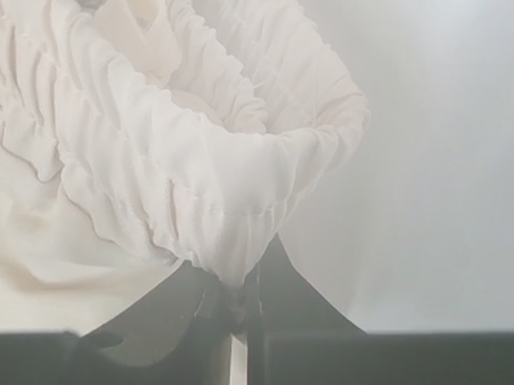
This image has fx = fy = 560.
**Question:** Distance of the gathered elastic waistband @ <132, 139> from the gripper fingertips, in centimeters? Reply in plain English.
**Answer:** The straight-line distance between the gripper tips and the gathered elastic waistband @ <132, 139> is 4.4 centimetres.

